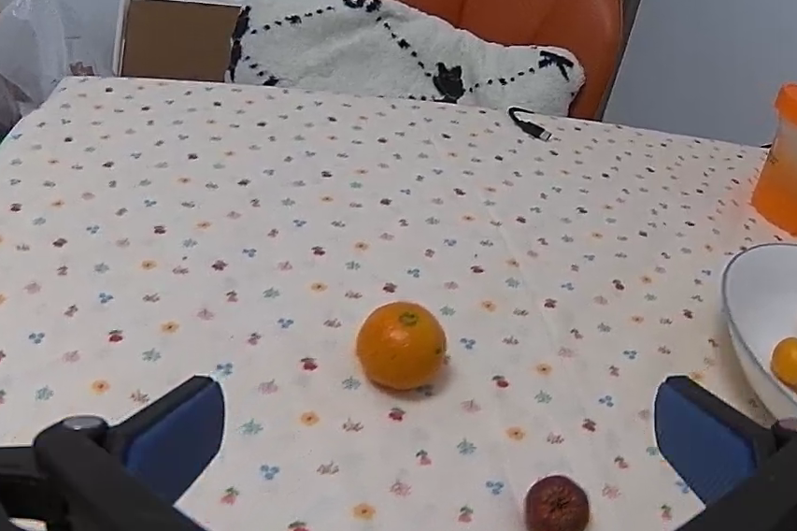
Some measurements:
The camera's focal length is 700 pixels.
* **the small orange citrus fruit @ (x=400, y=343) measured width:** 3.8 centimeters.
* **the smaller orange fruit @ (x=789, y=360) camera distance:** 34.0 centimeters.
* **the white plate depth:** 39.8 centimeters.
